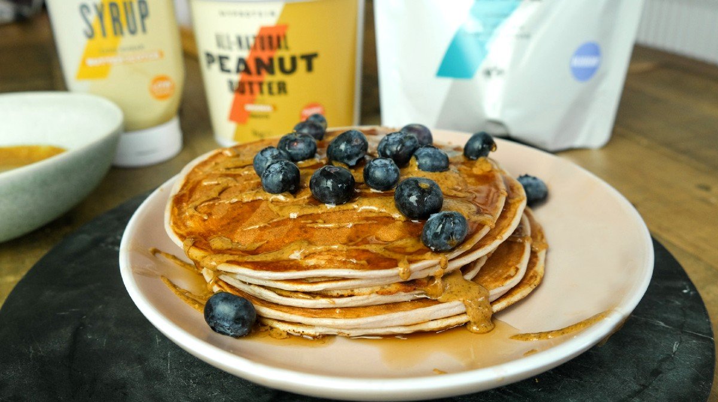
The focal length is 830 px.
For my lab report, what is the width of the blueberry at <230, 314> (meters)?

Something like 0.018 m.

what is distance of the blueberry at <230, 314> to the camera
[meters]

It's roughly 0.284 m from the lens.

